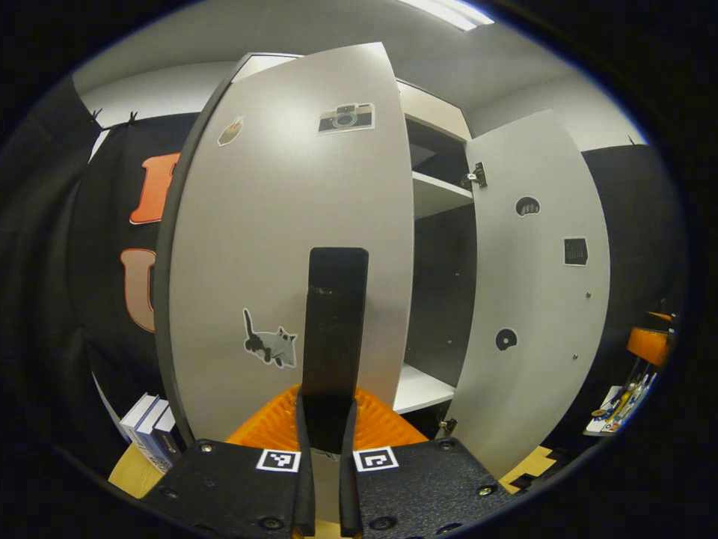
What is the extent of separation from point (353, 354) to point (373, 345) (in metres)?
0.02

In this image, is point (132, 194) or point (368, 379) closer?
point (368, 379)

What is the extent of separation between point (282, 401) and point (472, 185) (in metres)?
0.22

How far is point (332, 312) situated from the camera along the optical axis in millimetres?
109

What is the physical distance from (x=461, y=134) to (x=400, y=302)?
7.04 inches

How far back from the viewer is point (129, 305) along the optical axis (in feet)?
0.72

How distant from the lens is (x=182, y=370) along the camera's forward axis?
4.44 inches

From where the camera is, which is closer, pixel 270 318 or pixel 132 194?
pixel 270 318

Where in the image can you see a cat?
(270,346)

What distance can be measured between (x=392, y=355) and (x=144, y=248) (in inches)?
13.57

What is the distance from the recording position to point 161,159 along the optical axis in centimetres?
23.2

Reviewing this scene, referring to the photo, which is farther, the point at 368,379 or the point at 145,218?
the point at 145,218

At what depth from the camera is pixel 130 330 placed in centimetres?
22.1

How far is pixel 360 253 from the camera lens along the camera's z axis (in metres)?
0.11

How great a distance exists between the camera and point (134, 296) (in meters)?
0.23

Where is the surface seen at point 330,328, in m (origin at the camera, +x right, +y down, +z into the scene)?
(-0.013, 0.031, 0.109)

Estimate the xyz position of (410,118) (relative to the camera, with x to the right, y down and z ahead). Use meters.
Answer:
(0.046, -0.135, 0.152)

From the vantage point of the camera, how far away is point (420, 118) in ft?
0.50
